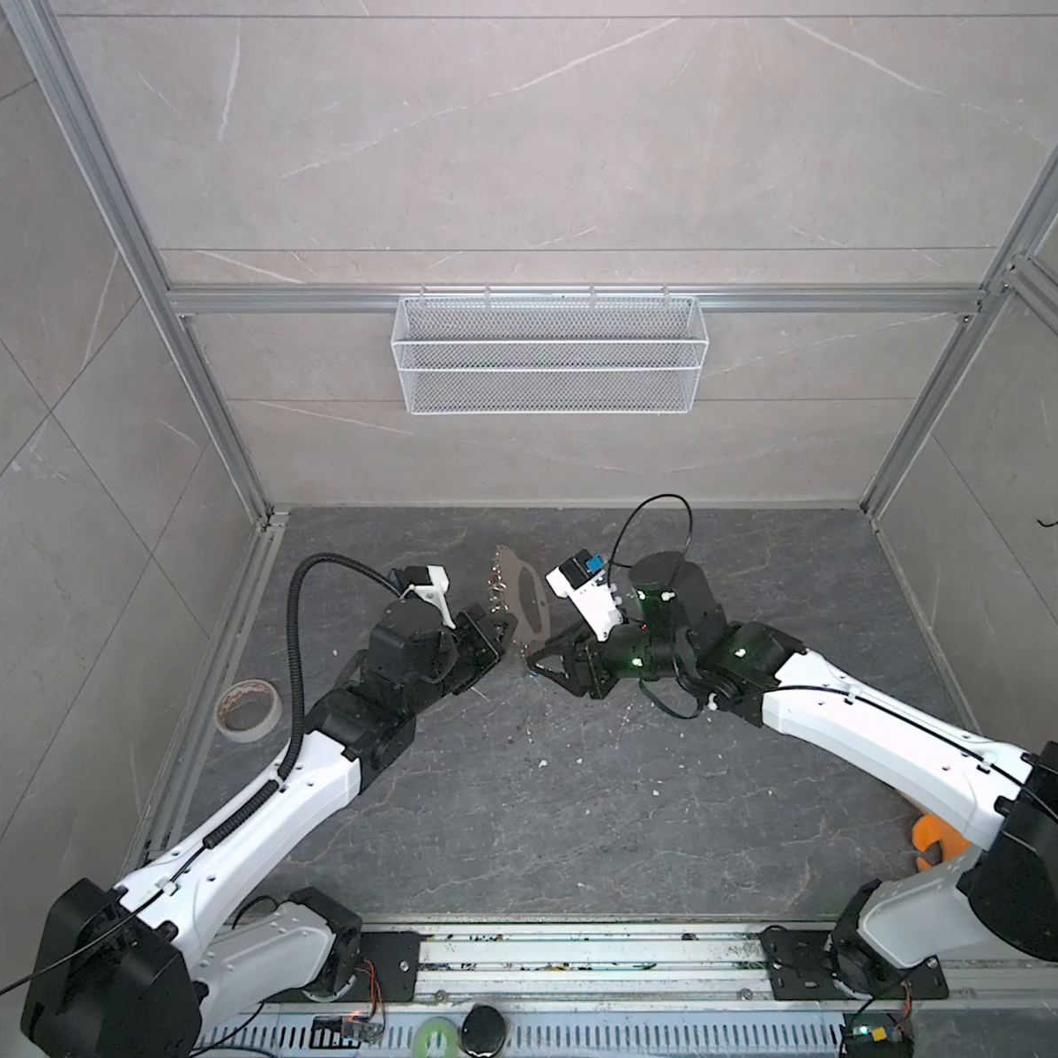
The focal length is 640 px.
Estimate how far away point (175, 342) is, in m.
0.955
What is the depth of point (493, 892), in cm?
80.8
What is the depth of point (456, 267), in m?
0.909
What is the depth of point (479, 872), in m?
0.825
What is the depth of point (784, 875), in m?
0.823
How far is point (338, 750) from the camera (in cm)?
54.4
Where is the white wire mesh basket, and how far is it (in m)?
(614, 361), 0.897 m
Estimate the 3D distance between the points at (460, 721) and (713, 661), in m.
0.494
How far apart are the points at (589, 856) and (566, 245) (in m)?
0.821
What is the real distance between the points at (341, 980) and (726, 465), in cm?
98.2
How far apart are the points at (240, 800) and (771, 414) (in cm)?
97.7
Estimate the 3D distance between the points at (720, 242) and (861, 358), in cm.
32.5
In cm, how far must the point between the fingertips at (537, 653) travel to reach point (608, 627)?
10.9
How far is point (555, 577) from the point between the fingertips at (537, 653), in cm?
11.5
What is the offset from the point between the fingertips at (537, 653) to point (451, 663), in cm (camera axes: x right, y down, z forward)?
-8.2, -0.8, -12.5
